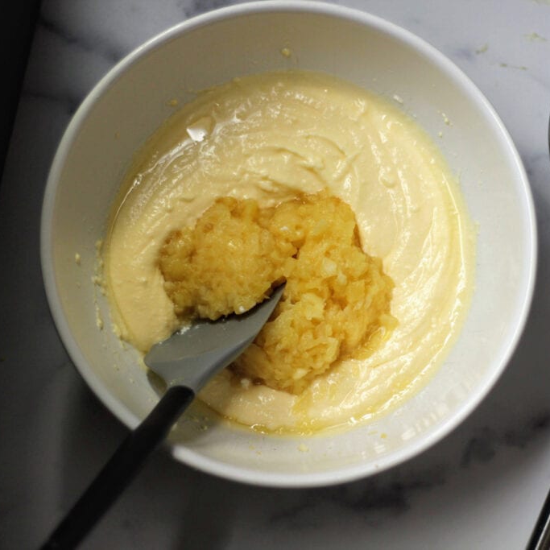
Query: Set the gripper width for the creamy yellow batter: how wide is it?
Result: 176 mm, roughly.
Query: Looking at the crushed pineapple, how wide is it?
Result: It's about 113 mm across.
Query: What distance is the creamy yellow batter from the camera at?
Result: Somewhere near 566 mm.
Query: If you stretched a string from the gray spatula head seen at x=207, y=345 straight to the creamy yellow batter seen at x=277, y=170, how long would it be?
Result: Roughly 92 mm in a straight line.
